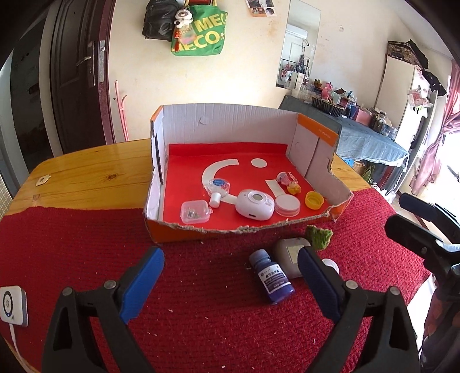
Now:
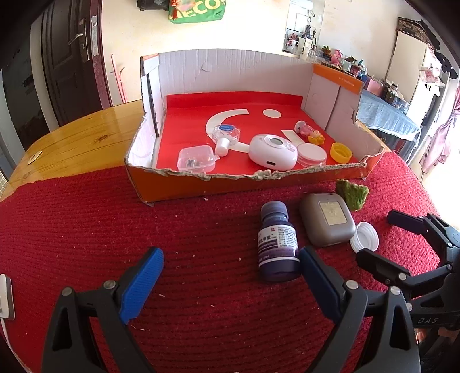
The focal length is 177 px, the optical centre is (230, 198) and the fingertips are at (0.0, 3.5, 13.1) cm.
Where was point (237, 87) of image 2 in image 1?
[230, 137]
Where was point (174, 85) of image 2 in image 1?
[176, 135]
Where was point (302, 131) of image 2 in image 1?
[282, 181]
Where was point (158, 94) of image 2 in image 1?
[162, 144]
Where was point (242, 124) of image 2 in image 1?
[232, 176]
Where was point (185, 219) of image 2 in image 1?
[187, 257]
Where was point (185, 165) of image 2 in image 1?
[187, 216]
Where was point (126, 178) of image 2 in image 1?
[141, 223]
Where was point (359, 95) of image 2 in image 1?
[335, 145]
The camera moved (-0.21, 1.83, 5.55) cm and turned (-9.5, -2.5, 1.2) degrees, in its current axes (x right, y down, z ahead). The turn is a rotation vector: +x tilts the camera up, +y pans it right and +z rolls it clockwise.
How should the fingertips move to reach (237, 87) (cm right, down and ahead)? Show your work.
In image 1: (230, 137)
Lens distortion: too large to triangulate
Depth by eye ≈ 26.6 cm
Right of the camera ≈ 1.3 cm
Down from the camera ≈ -19.8 cm
Offset = (right, down, depth) − fingertips = (1.3, -19.8, 26.6) − (0.0, 3.5, 13.1) = (1.3, -23.3, 13.5) cm
Between the fingers? no
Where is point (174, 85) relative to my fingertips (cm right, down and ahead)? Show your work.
In image 1: (176, 135)
Lens distortion: too large to triangulate
Depth by eye ≈ 23.9 cm
Right of the camera ≈ -9.2 cm
Down from the camera ≈ -18.9 cm
Offset = (right, down, depth) − fingertips = (-9.2, -18.9, 23.9) − (0.0, 3.5, 13.1) = (-9.2, -22.4, 10.8) cm
Between the fingers? no
